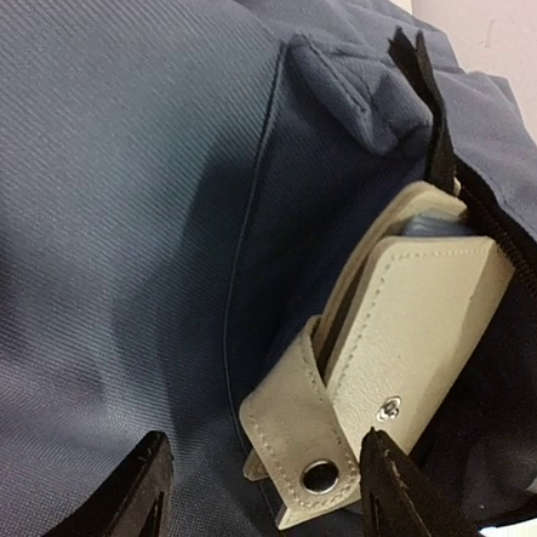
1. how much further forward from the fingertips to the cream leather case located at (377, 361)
Close to 1.4 centimeters.
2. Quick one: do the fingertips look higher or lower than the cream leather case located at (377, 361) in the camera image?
In the camera image, the fingertips appear lower than the cream leather case located at (377, 361).
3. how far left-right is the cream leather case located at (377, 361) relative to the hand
Looks like 2.6 centimeters right.
